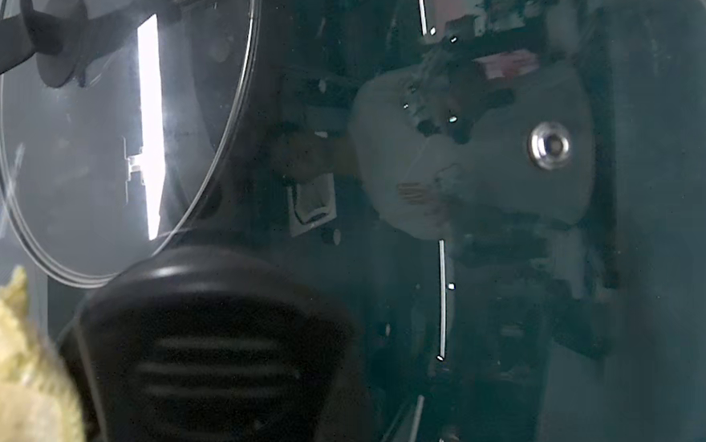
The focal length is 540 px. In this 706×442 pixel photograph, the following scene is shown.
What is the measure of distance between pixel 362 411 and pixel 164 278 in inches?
1.65

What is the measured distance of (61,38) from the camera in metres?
0.285

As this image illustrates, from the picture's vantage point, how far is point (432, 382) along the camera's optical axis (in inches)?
11.96

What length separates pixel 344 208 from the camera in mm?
325

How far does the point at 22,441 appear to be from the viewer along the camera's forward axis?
3.08 inches

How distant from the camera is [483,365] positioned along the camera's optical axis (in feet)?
0.964

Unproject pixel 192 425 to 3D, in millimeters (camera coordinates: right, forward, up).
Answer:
(-23, 76, -27)

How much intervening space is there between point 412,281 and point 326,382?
0.231 metres

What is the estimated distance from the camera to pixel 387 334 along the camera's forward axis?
31.5cm

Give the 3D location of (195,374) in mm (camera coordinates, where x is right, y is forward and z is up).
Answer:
(-22, 74, -20)

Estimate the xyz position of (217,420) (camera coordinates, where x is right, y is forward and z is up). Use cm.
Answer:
(-1.9, 7.7, -2.6)

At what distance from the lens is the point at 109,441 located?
7.4 cm

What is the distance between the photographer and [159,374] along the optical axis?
0.072 m

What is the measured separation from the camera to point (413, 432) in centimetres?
30.8
